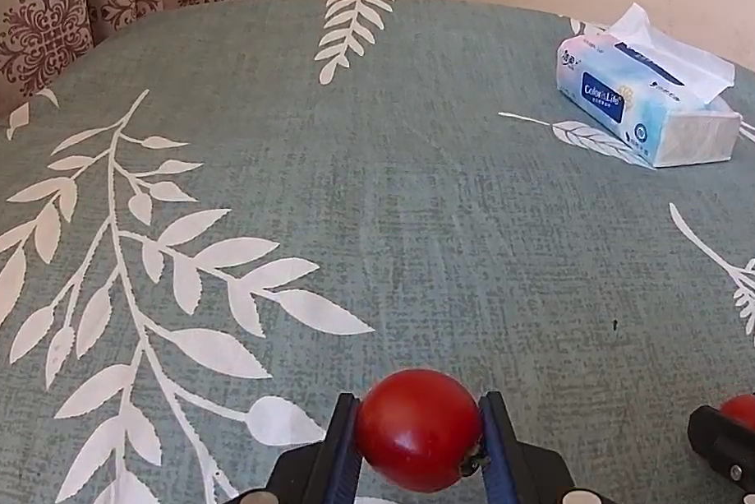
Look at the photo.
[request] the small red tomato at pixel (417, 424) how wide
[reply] Best guess: 1.0 inches.
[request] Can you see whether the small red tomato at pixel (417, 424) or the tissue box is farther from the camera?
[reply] the tissue box
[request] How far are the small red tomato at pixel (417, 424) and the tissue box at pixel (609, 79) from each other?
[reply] About 11.8 inches apart.
